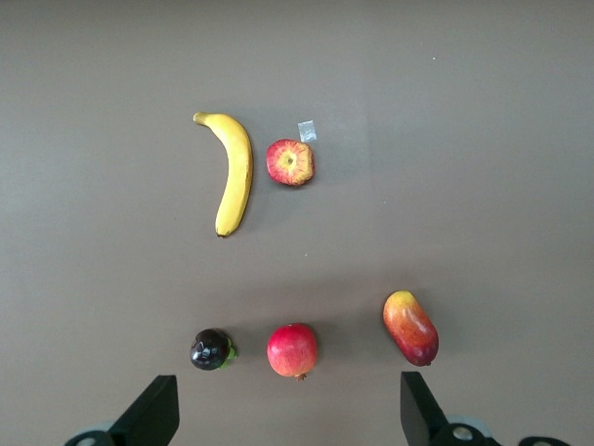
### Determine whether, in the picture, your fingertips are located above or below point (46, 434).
above

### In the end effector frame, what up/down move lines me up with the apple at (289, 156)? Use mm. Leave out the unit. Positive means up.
144

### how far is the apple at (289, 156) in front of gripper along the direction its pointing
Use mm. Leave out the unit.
380

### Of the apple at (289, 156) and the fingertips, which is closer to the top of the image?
the apple at (289, 156)

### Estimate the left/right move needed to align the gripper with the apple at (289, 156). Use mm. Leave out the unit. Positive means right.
-27

